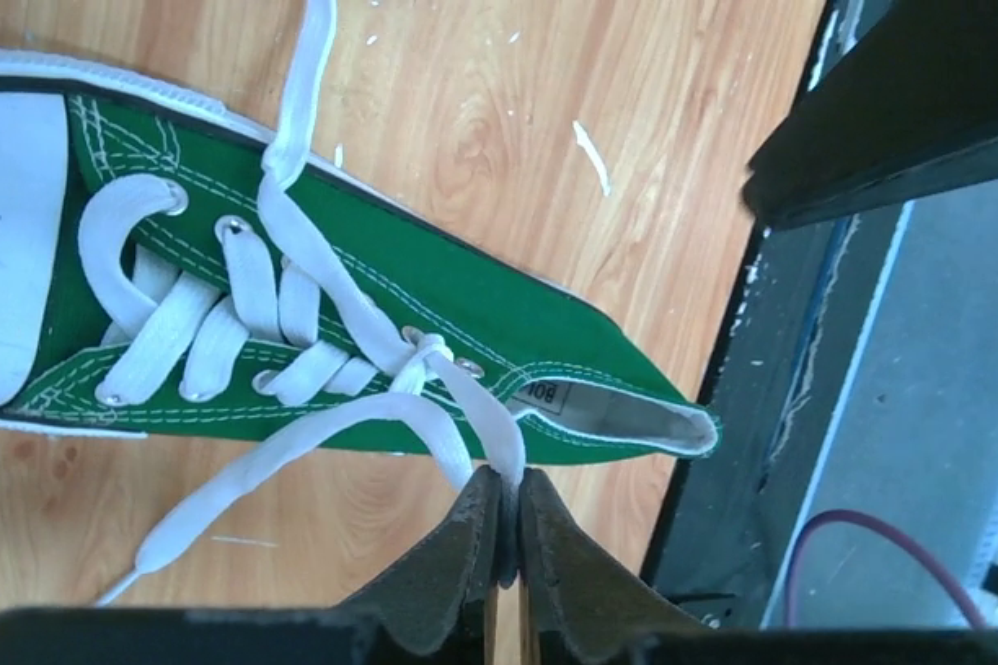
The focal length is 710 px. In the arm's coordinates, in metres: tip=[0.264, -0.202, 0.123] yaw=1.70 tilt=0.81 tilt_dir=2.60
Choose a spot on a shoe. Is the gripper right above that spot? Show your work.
Shoe: pixel (59, 207)
Spot straight below the gripper: (466, 453)
Error right in the picture ≈ -0.072 m
Error up in the picture ≈ 0.055 m
Picture right, in the arm's axes = (cos(yaw), sin(yaw)) = (cos(1.70), sin(1.70)) = (-0.129, 0.992)
Picture up, in the arm's axes = (-sin(yaw), cos(yaw)) = (-0.992, -0.129)
Move = error right × picture right + error up × picture up = -0.072 × (-0.129, 0.992) + 0.055 × (-0.992, -0.129) = (-0.045, -0.079) m
New position = tip + move = (0.264, -0.202) + (-0.045, -0.079) = (0.219, -0.281) m
Length of the move = √((-0.045)² + (-0.079)²) = 0.091 m
Lined up (within 0.02 m)? 0.091 ≥ 0.02, so no
